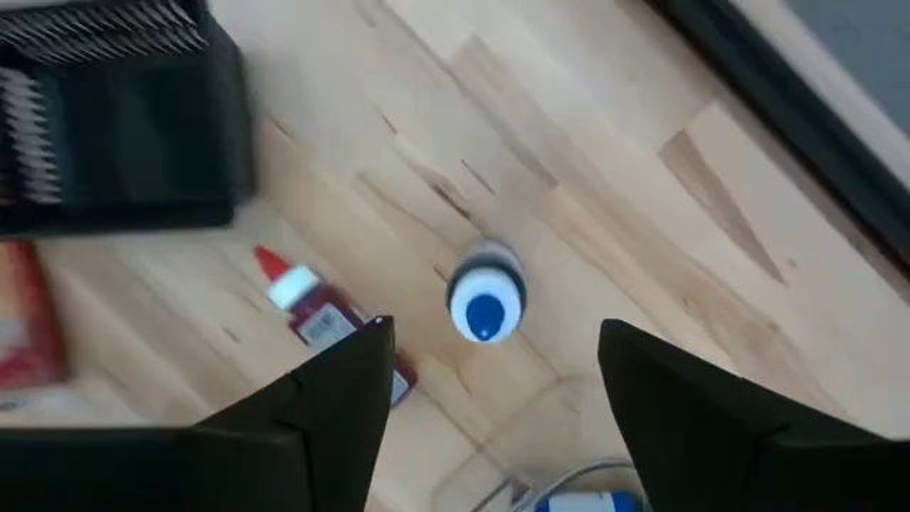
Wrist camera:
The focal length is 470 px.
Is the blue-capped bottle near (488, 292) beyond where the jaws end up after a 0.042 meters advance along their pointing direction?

yes

